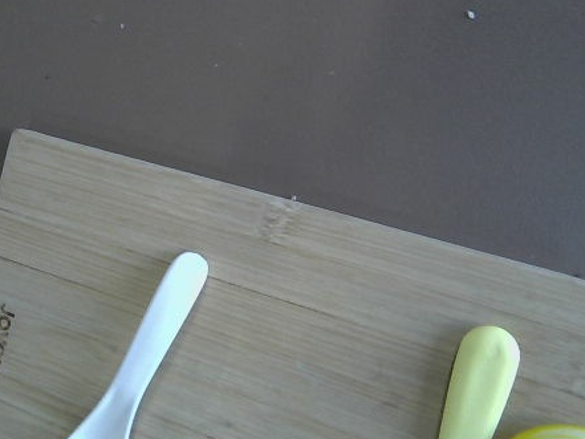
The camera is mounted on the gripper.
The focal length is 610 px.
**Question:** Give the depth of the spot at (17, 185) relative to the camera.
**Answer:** 291 millimetres

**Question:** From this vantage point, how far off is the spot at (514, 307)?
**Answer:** 246 millimetres

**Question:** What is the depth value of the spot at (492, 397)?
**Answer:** 239 millimetres

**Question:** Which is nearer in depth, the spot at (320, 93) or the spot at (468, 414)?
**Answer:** the spot at (468, 414)

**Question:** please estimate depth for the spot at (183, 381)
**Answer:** 273 millimetres

